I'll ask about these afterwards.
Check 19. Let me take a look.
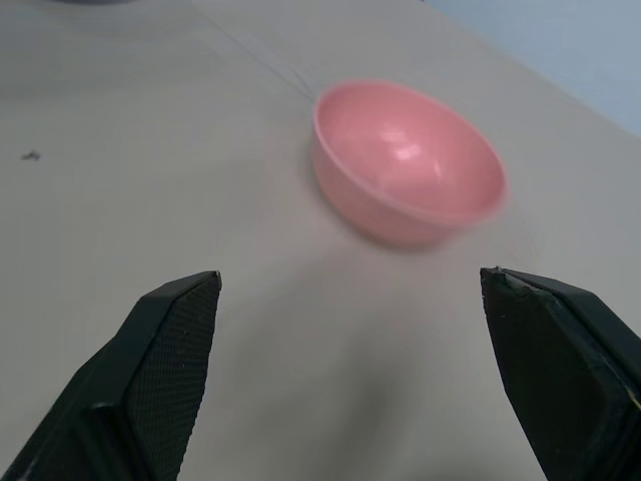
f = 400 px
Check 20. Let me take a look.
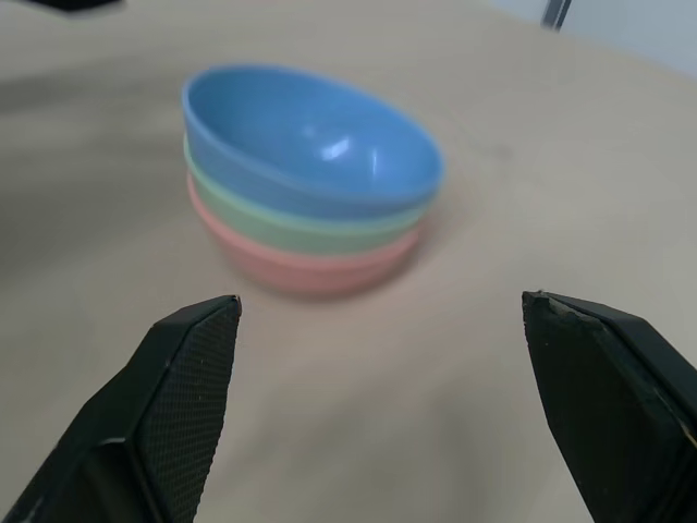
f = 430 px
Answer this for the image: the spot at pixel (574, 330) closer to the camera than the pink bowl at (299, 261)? Yep.
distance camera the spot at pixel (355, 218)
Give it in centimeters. 19.2 cm.
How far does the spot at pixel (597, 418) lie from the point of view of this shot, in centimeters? 7.1 cm.
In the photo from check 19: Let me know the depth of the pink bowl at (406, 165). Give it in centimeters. 29.6 cm.
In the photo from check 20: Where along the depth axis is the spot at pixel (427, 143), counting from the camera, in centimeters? 25.8 cm.
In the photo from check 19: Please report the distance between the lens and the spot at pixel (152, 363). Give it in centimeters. 6.4 cm.
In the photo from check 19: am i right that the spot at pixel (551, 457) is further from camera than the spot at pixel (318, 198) Nope.
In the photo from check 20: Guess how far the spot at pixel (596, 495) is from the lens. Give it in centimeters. 7.1 cm.
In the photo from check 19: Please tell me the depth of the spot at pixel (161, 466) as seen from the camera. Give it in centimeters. 6.6 cm.
